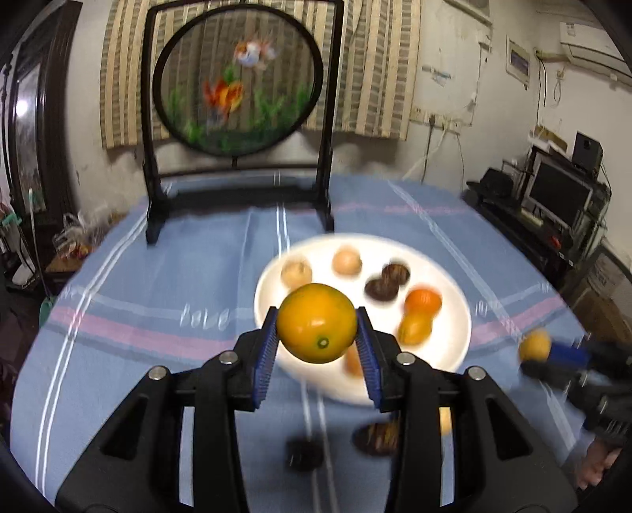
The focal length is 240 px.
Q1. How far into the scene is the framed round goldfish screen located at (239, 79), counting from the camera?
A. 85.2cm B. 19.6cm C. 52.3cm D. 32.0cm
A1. D

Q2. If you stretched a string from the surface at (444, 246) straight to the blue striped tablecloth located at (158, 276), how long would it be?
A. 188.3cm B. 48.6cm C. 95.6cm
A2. B

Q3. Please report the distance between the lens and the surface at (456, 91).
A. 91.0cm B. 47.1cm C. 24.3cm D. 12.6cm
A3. A

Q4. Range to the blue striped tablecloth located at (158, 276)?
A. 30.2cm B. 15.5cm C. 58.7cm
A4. A

